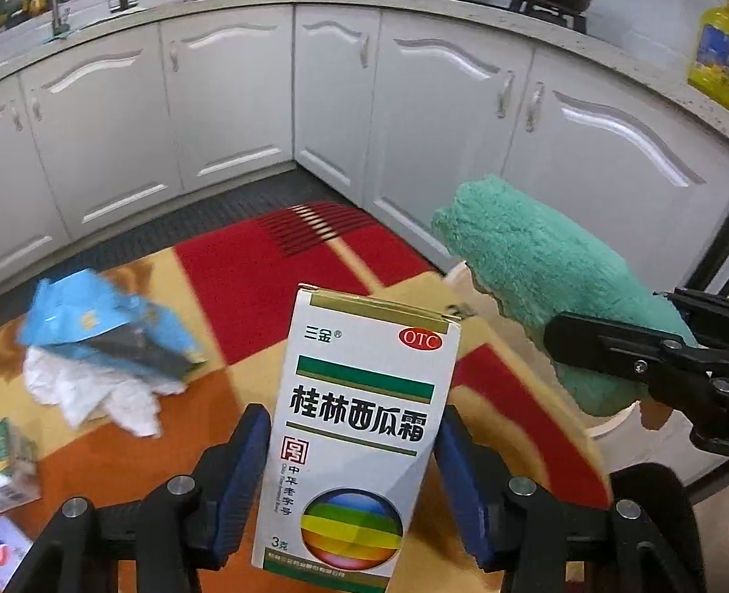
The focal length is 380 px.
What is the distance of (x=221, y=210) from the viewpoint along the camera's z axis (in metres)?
1.271

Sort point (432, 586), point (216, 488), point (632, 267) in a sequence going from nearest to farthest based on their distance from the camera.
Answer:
point (216, 488) → point (432, 586) → point (632, 267)

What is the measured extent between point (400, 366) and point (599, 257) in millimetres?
83

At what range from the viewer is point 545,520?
0.201ft

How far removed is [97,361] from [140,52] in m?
1.148

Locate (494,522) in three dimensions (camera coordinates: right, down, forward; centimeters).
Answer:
(2.8, 4.6, 6.5)

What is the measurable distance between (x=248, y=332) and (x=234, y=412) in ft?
0.211

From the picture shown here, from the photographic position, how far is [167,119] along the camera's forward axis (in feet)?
3.376

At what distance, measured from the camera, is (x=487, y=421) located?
0.750ft

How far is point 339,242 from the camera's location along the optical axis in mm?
342

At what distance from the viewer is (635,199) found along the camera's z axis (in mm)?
529

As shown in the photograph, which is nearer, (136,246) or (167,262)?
(167,262)

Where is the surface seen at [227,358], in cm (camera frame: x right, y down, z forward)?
(-9.4, 4.2, 24.4)

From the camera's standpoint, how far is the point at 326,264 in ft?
1.052

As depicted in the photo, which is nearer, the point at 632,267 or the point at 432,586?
the point at 432,586

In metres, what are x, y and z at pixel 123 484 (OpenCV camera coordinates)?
(-0.145, 0.111, 0.171)

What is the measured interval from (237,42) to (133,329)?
123.2cm

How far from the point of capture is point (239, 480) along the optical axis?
0.079 meters

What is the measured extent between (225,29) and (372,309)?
1.295 meters

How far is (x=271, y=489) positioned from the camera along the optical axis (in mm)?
105

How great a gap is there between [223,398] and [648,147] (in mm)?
701

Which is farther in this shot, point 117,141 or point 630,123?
point 117,141

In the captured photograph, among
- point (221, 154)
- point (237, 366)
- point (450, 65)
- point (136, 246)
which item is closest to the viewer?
point (237, 366)
